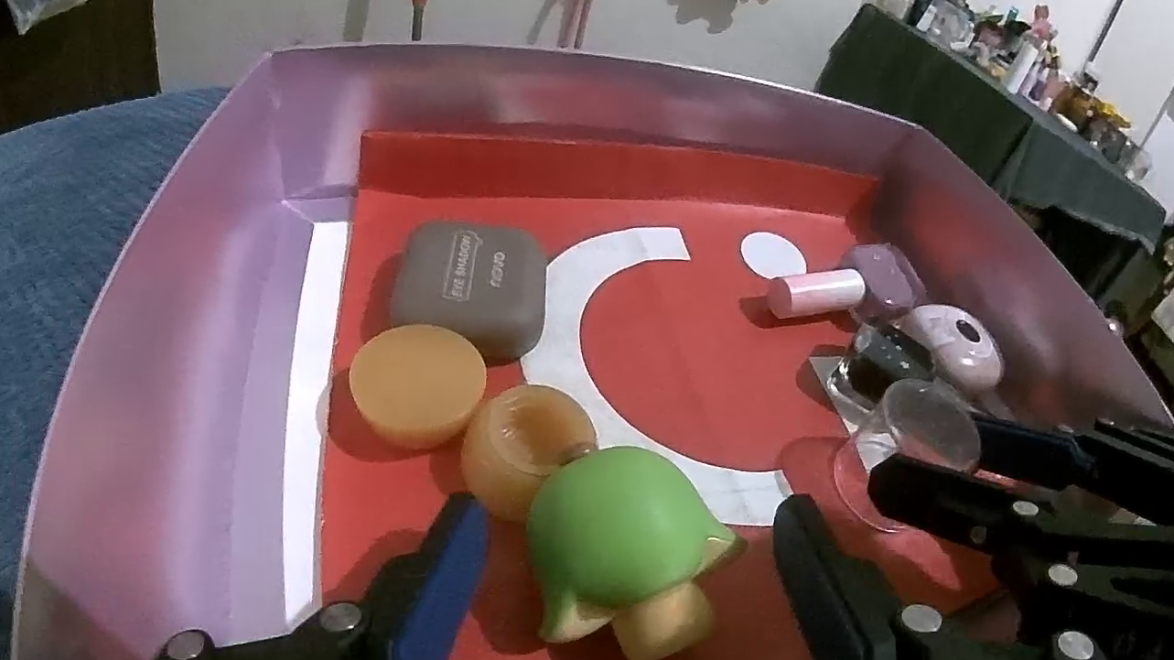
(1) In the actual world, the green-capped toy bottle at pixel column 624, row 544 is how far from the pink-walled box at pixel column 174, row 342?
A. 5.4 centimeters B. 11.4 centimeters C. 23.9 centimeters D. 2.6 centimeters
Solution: B
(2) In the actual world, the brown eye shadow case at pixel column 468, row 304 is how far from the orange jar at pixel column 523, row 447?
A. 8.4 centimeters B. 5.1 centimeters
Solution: B
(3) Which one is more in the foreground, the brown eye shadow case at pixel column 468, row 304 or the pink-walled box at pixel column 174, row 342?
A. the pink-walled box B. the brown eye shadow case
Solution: A
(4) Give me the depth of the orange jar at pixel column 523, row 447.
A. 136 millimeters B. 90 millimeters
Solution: A
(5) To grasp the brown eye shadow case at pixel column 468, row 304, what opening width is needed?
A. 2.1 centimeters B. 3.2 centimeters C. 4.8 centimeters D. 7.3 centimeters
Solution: C
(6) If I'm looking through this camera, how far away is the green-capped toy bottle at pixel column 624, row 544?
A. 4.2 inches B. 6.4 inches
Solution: A
